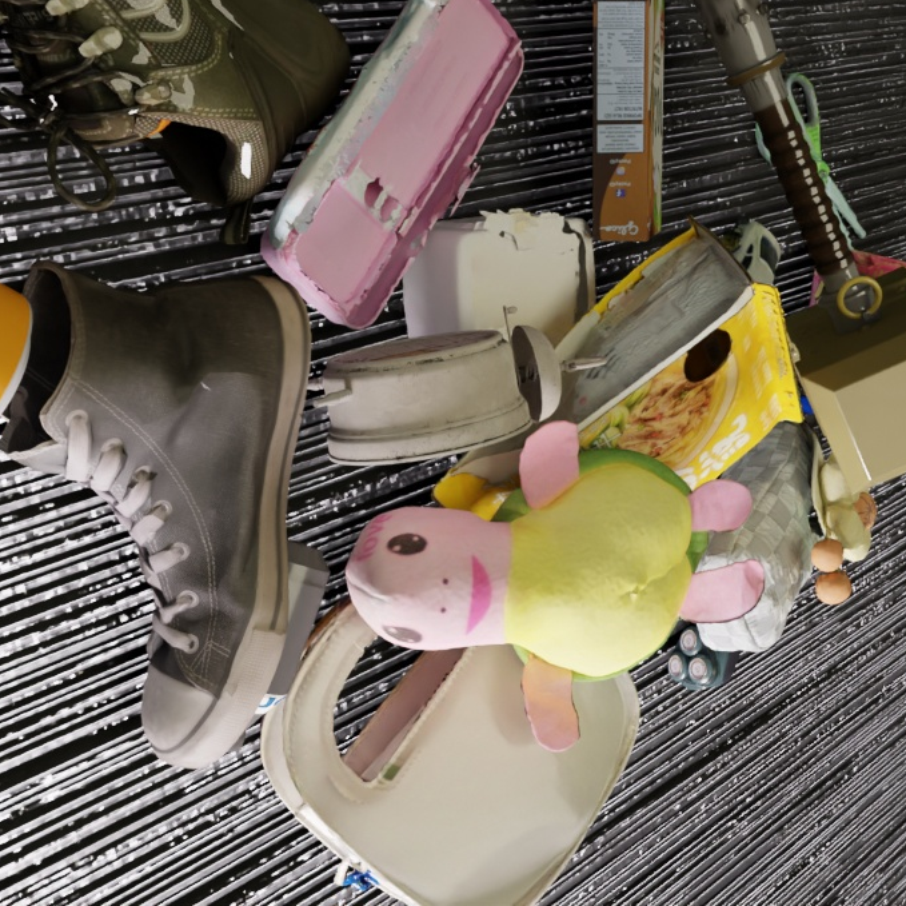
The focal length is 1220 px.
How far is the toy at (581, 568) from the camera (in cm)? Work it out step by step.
Edge pixels: (347, 565), (762, 589)
Physical span ≈ 23.2 cm
Span in the image = √((762 - 347)² + (589 - 565)²) = 416 px
Distance = focal length · physical span / span in the image = 1220 · 23.2 / 416 = 68.0 cm
